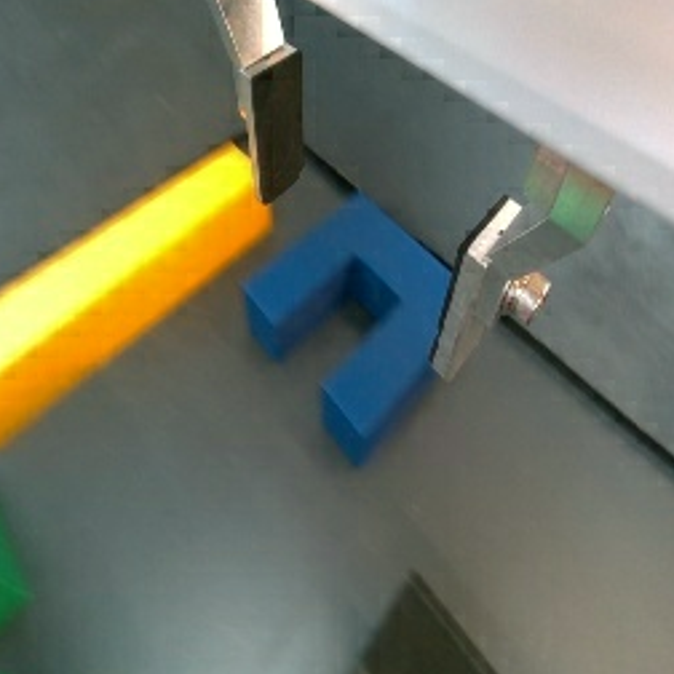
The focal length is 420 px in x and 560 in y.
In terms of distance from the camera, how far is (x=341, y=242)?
10.43 inches

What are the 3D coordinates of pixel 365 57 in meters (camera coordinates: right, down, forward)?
(0.022, -0.162, 0.324)

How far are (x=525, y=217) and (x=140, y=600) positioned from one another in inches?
7.92

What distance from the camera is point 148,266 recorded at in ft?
0.807

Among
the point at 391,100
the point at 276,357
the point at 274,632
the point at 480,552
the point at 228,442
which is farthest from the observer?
the point at 391,100

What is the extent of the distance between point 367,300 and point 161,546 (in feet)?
0.521

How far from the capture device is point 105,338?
24.6 cm

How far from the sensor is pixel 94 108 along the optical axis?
0.960 feet

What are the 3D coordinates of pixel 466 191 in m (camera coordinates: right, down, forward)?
(0.088, -0.074, 0.286)

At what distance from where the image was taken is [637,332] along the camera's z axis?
0.238 metres

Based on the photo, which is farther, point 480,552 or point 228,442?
point 228,442

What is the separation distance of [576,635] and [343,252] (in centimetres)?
19.1

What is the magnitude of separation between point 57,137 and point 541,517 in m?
0.351

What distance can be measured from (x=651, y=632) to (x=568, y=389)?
100 mm

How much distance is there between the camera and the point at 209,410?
0.241 m

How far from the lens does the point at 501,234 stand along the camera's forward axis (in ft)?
0.346

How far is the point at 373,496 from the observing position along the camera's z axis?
0.221 m

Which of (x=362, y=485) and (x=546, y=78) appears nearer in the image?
(x=546, y=78)

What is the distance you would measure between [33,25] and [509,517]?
368mm

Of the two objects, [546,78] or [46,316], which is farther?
[46,316]

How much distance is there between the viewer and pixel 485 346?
26.9 cm

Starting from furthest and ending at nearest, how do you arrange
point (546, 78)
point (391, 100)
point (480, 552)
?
point (391, 100) → point (480, 552) → point (546, 78)

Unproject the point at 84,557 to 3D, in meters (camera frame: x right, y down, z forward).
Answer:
(-0.124, 0.081, 0.200)
